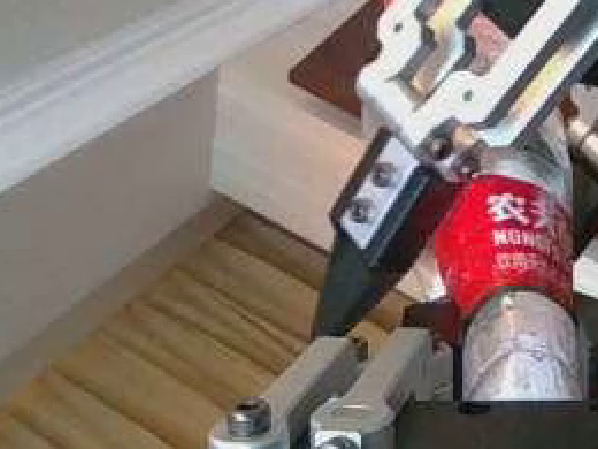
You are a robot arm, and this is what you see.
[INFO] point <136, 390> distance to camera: 2.75 m.
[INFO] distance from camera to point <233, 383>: 2.80 m.
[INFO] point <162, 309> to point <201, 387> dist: 0.32 m.
